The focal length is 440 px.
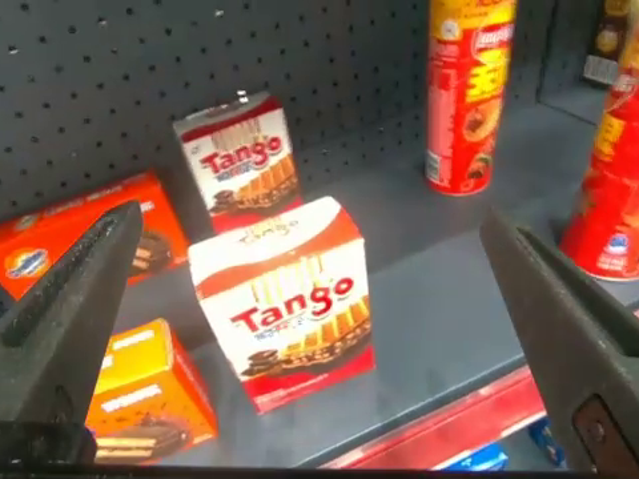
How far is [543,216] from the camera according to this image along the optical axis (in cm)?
45.2

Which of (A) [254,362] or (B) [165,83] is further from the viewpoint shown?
(B) [165,83]

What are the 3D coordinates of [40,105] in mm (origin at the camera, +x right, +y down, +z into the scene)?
(-248, -119, 367)

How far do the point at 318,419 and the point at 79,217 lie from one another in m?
0.28

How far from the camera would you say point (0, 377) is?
65mm

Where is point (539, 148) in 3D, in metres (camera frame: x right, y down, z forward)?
(0.259, -0.108, 0.547)

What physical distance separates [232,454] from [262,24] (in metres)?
0.37

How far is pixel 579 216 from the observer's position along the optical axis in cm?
37.8

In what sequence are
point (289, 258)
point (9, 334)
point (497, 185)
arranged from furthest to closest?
point (497, 185)
point (289, 258)
point (9, 334)

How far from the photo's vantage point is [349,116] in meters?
0.51

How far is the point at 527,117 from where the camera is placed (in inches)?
23.94

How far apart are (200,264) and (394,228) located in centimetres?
26.0

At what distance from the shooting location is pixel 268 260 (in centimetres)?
24.7

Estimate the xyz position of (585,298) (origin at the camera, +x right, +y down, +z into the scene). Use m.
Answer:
(0.053, 0.012, 0.093)

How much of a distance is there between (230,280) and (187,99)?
25.7 centimetres

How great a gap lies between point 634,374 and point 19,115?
0.45 metres

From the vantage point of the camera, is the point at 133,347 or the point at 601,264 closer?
the point at 133,347

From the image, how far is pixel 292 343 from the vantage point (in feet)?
0.94

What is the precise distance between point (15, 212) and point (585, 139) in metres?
0.64

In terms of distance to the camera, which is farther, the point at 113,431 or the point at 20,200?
the point at 20,200

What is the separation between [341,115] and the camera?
501mm

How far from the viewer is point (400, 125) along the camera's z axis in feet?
1.78

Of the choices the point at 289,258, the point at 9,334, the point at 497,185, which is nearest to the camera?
the point at 9,334
